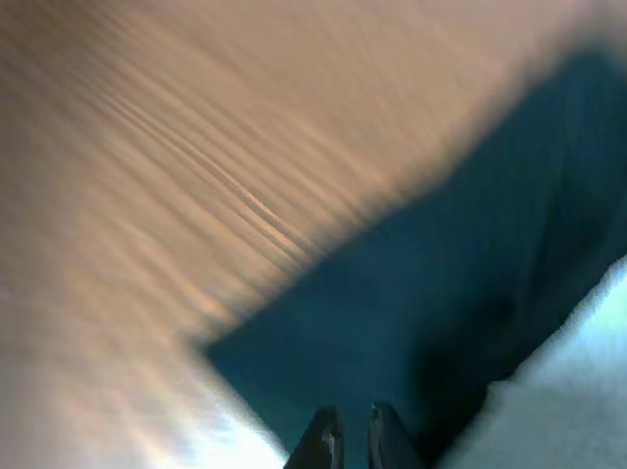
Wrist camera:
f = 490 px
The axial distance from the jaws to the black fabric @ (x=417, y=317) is 6.4 cm.
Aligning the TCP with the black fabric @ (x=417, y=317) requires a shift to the right.
